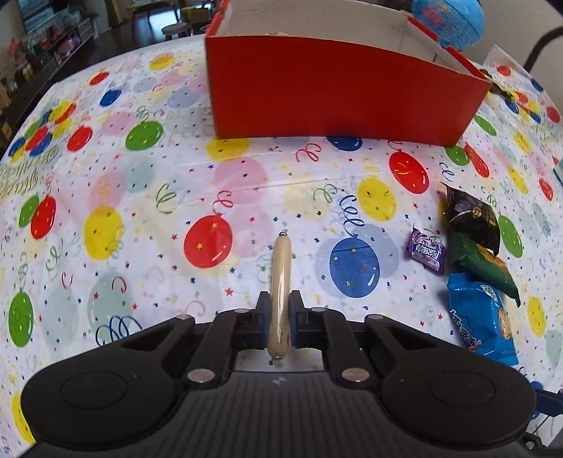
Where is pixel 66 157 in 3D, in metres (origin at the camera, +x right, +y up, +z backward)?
(-0.249, 0.090, -0.226)

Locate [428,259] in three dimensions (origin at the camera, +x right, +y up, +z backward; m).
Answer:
(0.116, -0.019, -0.180)

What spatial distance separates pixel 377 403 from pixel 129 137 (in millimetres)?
300

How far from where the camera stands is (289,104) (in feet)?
0.677

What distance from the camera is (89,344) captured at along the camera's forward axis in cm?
14.2

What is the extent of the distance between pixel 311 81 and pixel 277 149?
0.232 ft

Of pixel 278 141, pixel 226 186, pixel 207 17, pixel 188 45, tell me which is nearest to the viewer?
pixel 226 186

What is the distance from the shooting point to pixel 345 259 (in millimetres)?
186

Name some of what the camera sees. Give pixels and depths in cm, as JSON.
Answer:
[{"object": "red cardboard box", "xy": [333, 101], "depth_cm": 20.5}, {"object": "beige sausage stick", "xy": [280, 268], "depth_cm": 15.7}]

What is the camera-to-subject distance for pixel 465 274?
162mm

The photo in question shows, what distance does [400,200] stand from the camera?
214mm

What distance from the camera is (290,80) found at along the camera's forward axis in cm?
18.2

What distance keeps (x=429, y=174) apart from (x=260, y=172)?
17.0cm

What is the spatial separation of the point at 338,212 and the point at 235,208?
3.15 inches

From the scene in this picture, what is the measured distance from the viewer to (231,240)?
0.188m

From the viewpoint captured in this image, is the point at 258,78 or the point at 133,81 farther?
the point at 133,81

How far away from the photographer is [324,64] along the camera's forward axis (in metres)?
0.168

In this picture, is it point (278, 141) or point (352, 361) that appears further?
point (278, 141)
